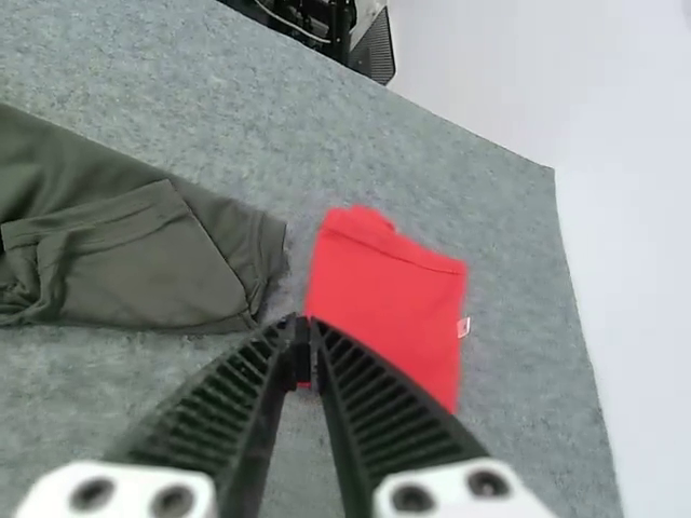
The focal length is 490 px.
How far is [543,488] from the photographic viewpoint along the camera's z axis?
0.46 metres

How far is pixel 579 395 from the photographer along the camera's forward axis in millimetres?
538

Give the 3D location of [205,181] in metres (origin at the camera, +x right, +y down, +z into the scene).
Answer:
(-0.112, -0.060, 0.411)

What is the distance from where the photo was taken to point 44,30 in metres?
0.40

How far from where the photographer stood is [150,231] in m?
0.36

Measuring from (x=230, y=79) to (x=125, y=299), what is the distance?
251 millimetres

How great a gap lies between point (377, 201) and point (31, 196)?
30.6 cm

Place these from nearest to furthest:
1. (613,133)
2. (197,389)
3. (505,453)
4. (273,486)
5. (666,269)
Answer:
1. (197,389)
2. (273,486)
3. (505,453)
4. (666,269)
5. (613,133)

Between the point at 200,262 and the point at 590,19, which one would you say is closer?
the point at 200,262

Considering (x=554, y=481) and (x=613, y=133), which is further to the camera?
(x=613, y=133)

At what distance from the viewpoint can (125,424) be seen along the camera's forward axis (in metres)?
0.30

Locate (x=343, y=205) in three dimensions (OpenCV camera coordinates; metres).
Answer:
(0.004, -0.048, 0.483)

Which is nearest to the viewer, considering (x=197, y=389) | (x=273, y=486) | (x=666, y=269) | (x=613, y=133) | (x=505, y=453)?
(x=197, y=389)

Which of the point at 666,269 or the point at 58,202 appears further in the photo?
the point at 666,269

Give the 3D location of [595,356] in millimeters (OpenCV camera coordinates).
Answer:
(300, 121, 578)

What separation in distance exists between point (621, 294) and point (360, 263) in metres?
0.34

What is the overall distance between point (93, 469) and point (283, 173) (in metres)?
0.40

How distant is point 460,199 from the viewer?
0.59 metres

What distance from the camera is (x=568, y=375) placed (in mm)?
544

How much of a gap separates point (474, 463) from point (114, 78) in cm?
43.2

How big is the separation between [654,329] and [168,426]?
1.887 feet

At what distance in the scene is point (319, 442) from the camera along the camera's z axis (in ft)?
1.18

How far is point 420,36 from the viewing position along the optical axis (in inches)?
48.68
